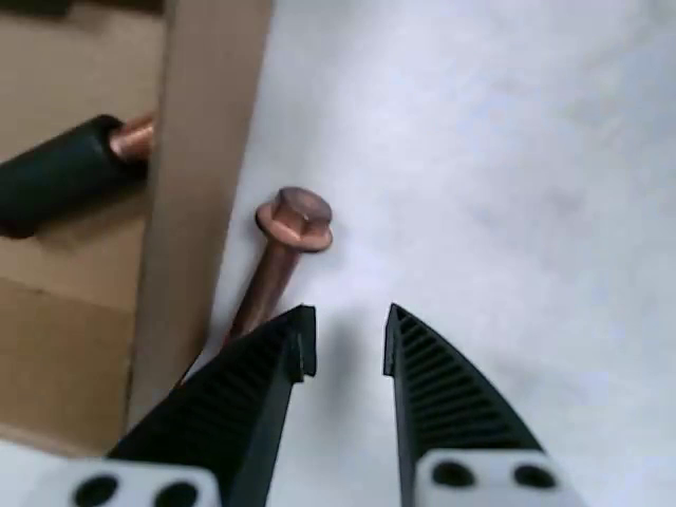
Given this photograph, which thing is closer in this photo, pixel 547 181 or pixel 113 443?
pixel 113 443

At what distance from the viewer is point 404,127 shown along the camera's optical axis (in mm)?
126

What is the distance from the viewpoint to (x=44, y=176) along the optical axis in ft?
0.385

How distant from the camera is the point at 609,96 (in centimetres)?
11.8

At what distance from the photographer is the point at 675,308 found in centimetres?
13.5

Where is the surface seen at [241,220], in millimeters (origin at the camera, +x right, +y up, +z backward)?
(-28, 10, -140)

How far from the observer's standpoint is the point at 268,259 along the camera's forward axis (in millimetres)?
136

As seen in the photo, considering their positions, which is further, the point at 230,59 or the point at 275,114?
the point at 275,114

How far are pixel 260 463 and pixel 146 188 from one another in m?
0.085

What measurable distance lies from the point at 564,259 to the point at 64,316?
0.482ft

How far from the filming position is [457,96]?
0.401 ft

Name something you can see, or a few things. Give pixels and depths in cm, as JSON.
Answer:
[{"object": "box", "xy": [207, 157], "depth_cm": 10.6}, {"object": "bolt", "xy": [278, 268], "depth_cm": 13.7}]

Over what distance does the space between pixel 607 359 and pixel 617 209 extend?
0.046m

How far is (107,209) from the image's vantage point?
0.140m

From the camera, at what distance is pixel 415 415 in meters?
0.091

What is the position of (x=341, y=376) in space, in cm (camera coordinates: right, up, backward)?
(0.1, -4.0, -15.4)

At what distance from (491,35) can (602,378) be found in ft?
0.343
